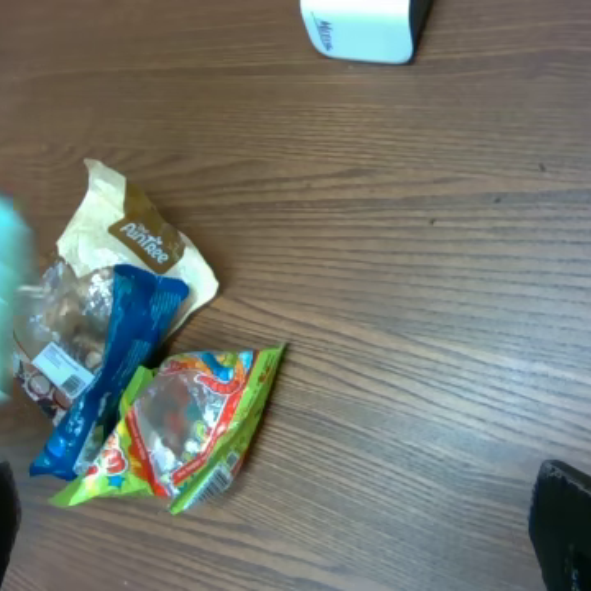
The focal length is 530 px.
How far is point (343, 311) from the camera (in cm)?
39.9
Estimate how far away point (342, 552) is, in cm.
36.2
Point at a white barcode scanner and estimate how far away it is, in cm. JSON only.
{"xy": [361, 30], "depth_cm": 40.4}
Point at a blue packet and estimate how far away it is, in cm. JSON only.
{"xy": [150, 294], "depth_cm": 44.8}
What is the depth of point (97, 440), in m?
0.439
